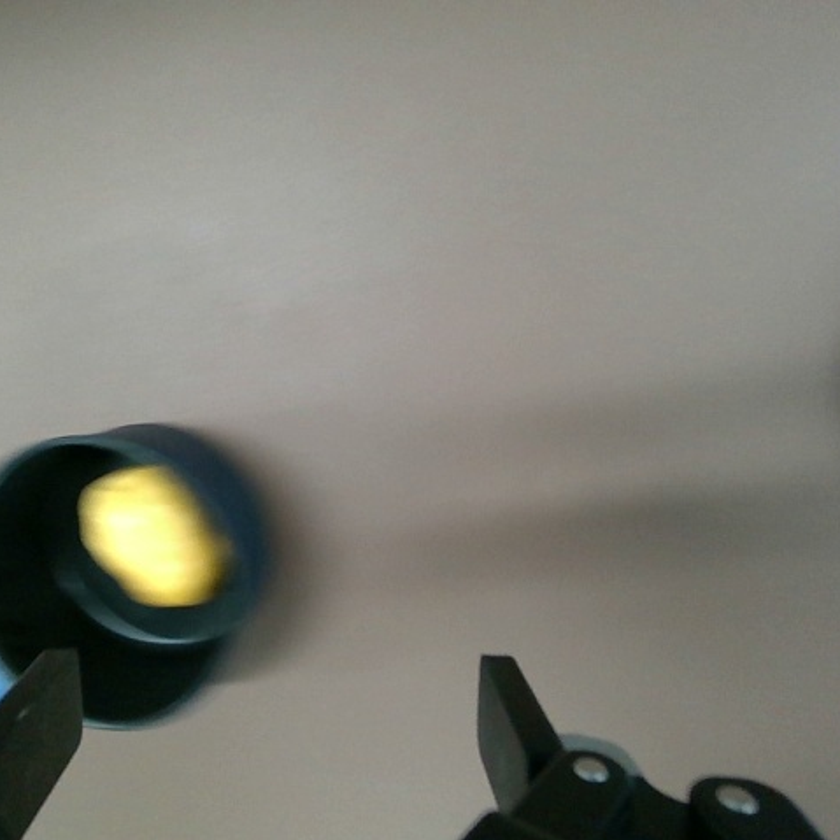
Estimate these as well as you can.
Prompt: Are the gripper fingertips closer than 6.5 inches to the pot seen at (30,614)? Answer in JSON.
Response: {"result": false}

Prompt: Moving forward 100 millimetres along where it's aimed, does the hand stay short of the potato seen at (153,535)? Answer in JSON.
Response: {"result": true}

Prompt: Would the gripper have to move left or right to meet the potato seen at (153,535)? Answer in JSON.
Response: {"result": "left"}

